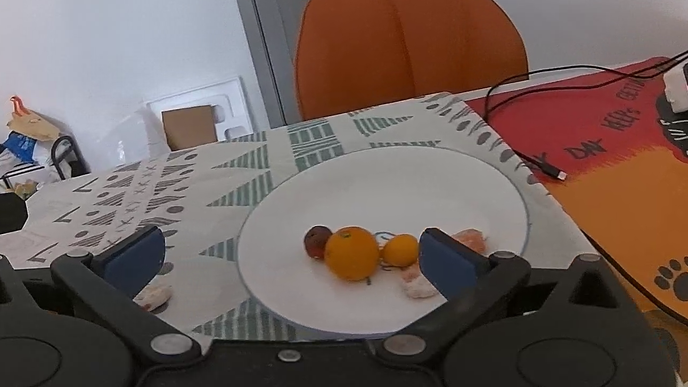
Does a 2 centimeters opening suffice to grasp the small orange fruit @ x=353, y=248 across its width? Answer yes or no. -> no
